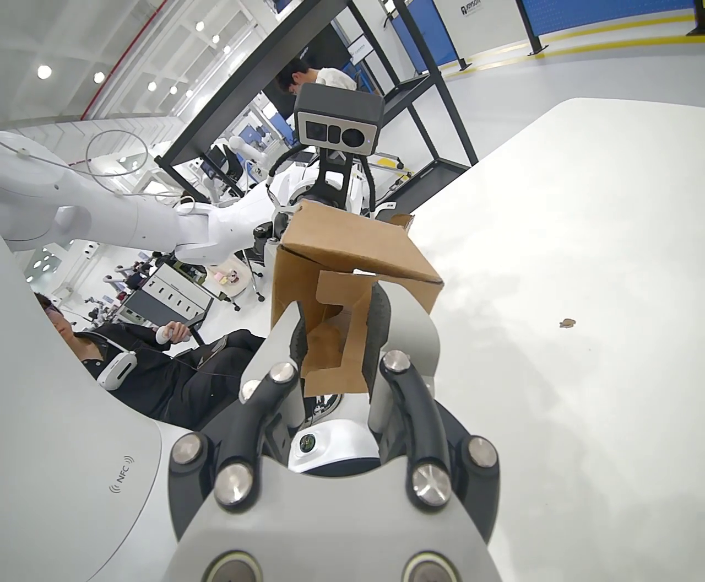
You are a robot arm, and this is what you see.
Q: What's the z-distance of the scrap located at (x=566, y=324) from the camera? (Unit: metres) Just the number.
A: 0.25
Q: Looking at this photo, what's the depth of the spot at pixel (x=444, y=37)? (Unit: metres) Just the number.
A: 2.78
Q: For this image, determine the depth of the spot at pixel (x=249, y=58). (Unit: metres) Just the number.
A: 0.68
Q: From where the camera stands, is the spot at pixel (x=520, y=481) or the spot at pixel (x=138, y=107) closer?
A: spot at pixel (x=520, y=481)
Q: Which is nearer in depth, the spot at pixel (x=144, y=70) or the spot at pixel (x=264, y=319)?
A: spot at pixel (x=264, y=319)
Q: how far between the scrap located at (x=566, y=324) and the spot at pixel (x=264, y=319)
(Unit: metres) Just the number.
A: 2.04
